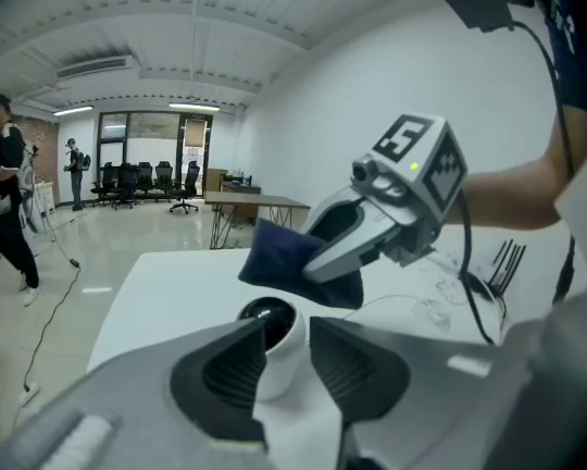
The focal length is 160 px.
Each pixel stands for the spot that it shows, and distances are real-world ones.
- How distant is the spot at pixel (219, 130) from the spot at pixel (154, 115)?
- 183 centimeters
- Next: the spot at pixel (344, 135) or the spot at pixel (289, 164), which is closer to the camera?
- The spot at pixel (344, 135)
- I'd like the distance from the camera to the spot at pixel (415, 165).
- 10 centimeters
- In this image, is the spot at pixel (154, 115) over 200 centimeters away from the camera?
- Yes
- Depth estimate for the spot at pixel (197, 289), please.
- 27 centimeters
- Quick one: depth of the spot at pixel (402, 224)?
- 12 centimeters
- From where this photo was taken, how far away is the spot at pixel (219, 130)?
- 384 centimeters
